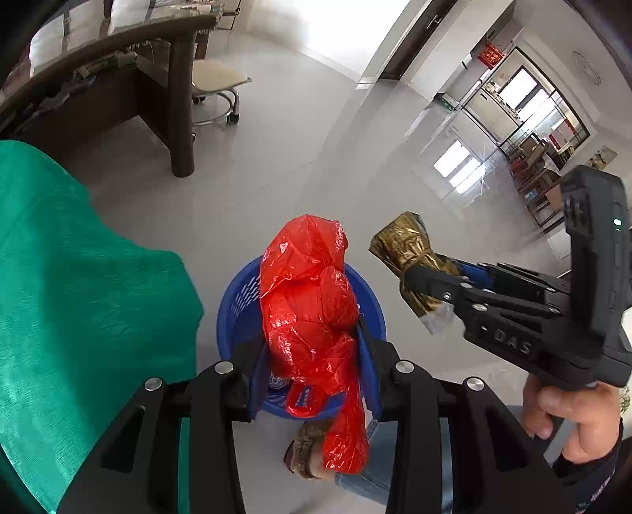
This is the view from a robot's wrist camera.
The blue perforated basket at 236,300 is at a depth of 33.0 cm.
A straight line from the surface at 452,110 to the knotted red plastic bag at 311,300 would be 430.9 cm long.
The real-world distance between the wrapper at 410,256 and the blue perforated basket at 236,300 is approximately 24.8 cm.
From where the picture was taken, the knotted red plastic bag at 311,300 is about 9.8 cm away.
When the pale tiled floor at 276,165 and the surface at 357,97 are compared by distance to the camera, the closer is the pale tiled floor at 276,165.
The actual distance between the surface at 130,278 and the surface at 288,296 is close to 10.2 cm.
